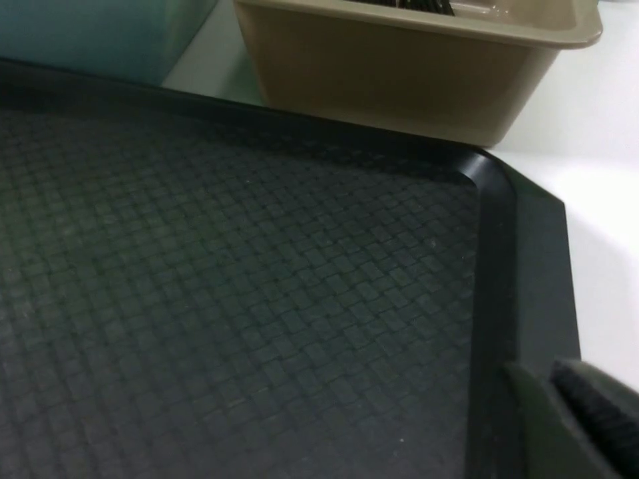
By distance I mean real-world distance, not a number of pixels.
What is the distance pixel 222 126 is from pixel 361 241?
139 millimetres

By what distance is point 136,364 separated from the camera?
0.846 feet

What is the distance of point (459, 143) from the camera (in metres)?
0.391

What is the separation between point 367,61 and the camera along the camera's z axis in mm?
378

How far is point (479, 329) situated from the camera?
0.940 feet

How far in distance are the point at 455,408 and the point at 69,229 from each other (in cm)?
21.3

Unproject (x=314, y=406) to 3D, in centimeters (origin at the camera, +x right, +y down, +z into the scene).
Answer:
(-0.2, 6.9, 24.9)

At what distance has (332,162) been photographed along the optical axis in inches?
15.21

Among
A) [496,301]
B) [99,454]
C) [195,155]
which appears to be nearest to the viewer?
[99,454]

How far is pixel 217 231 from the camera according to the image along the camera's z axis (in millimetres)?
327

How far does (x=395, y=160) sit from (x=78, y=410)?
24.3 centimetres

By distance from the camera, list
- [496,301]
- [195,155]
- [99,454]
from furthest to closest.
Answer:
[195,155] > [496,301] > [99,454]

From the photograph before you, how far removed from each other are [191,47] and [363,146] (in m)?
0.192

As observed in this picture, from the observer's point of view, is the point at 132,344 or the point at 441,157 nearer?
the point at 132,344

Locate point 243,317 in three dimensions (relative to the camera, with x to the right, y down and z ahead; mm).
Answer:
(-36, 36, 283)

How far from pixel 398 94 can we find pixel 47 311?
24.7cm

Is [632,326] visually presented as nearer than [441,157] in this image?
Yes

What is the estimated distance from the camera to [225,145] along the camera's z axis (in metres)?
0.391

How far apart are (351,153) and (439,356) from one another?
168 mm

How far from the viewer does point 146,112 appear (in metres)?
0.412

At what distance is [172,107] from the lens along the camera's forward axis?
16.21 inches

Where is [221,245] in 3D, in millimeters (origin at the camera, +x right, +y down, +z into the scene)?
(-52, 3, 319)

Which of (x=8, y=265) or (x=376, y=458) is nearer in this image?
(x=376, y=458)
